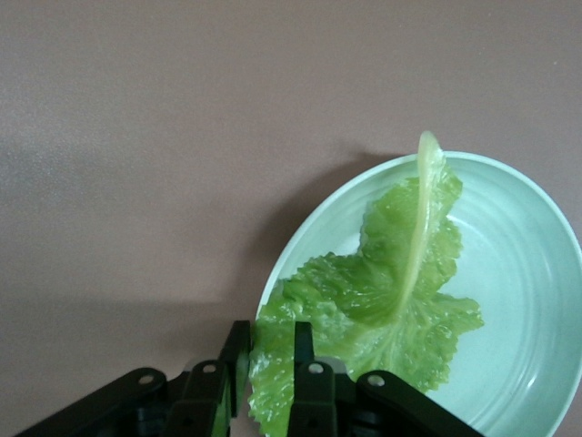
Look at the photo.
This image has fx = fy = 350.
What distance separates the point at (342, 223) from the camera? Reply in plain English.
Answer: The estimated depth of the point at (342, 223) from the camera is 7.0 inches.
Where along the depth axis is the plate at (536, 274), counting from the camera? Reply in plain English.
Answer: From where the picture was taken, the plate at (536, 274) is about 8.2 inches away.
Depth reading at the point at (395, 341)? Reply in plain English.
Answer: The depth of the point at (395, 341) is 7.0 inches.
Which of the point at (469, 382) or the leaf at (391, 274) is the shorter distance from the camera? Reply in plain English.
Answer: For the point at (469, 382) versus the leaf at (391, 274), closer to the camera is the leaf at (391, 274).
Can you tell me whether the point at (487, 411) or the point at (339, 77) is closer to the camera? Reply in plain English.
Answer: From the camera's viewpoint, the closer of the point at (487, 411) and the point at (339, 77) is the point at (339, 77).
